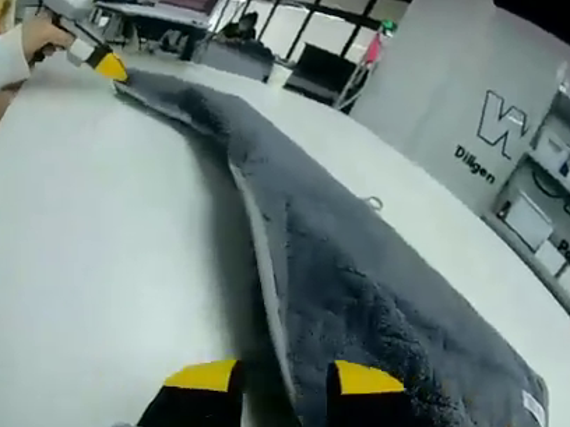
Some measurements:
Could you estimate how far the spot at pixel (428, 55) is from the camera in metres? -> 2.36 metres
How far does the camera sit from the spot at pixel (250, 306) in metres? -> 0.16 metres
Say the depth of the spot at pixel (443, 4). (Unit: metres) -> 2.13 metres
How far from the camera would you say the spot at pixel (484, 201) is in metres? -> 2.23 metres
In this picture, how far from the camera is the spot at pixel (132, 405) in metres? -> 0.09 metres
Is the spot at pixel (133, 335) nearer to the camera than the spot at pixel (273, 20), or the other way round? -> The spot at pixel (133, 335)
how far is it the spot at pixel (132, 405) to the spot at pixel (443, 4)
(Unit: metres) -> 3.45 metres
